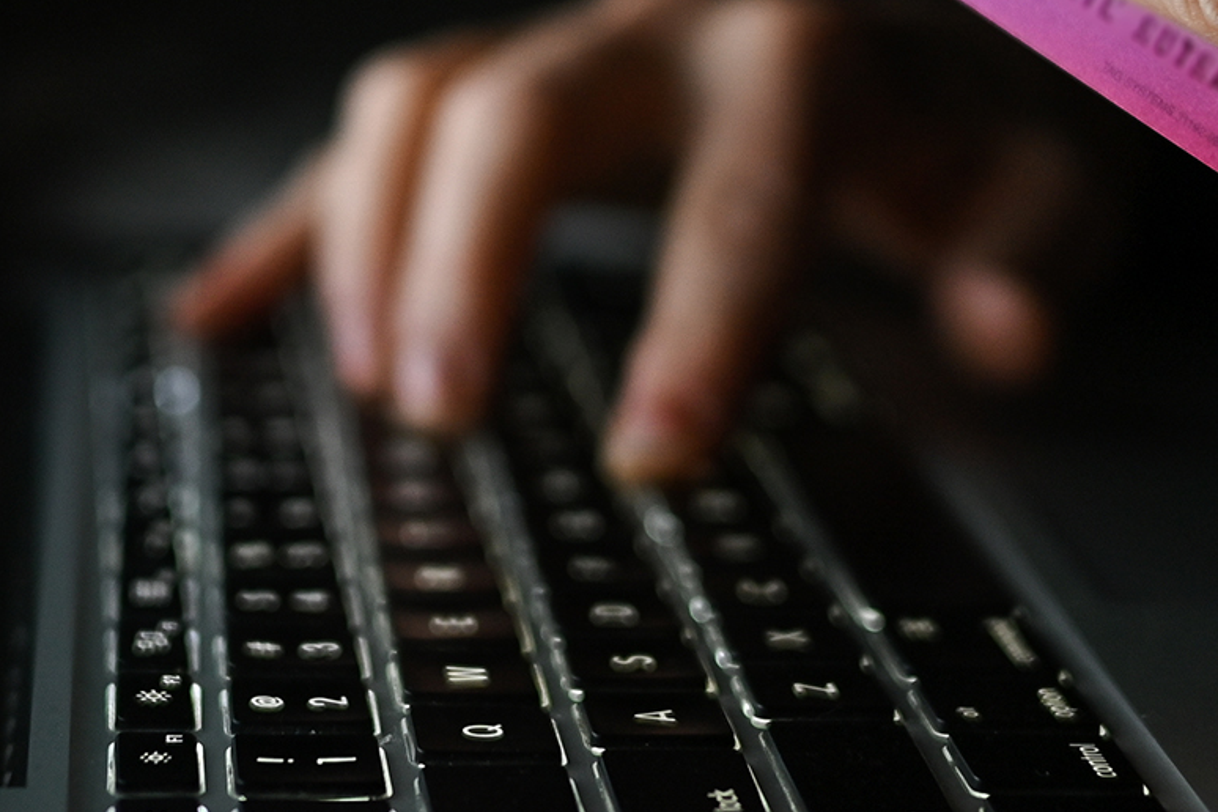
Question: Estimate the distance between the camera and the laptop keyboard. (in cm)
Answer: 39.5

